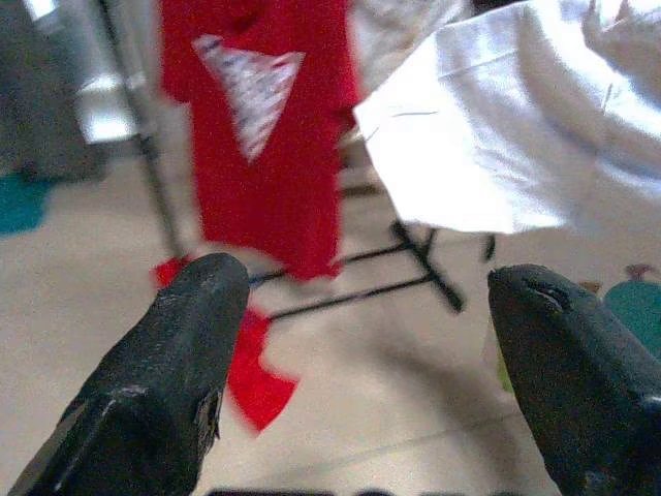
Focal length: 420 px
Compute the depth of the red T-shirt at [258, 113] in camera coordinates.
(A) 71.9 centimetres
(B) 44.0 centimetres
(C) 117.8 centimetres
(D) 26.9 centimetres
(A) 71.9 centimetres
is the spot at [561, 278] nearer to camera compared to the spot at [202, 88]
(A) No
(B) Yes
(B) Yes
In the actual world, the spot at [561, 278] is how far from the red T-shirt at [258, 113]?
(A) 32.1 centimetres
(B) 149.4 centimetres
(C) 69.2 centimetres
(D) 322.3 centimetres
(C) 69.2 centimetres
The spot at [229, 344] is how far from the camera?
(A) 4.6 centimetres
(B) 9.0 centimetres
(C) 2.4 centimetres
(B) 9.0 centimetres
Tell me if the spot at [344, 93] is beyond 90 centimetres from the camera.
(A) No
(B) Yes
(A) No
